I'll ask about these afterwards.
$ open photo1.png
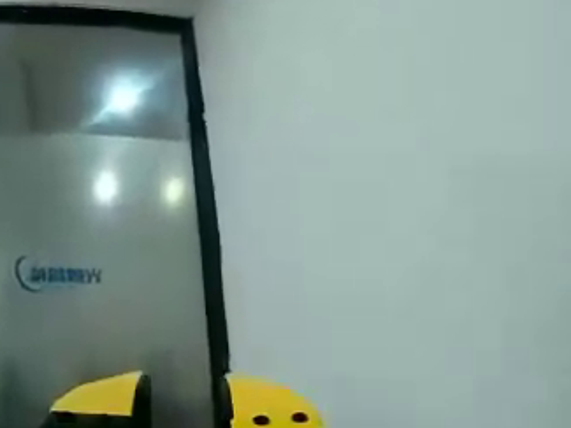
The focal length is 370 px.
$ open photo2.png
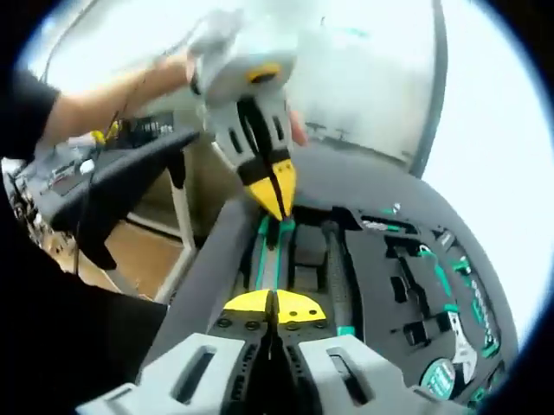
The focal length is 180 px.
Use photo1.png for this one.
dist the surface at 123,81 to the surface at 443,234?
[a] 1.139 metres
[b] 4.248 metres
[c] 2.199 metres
a
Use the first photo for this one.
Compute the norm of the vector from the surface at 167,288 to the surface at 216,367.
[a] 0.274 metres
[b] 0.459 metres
a
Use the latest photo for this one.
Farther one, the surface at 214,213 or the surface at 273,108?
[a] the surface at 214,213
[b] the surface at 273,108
a
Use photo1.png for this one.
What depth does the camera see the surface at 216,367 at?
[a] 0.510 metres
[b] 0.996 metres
b
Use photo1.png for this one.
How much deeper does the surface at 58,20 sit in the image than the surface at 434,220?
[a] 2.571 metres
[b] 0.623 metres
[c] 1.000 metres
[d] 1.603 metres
b
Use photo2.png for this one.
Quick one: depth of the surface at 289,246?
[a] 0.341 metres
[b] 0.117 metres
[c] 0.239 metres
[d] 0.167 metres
d
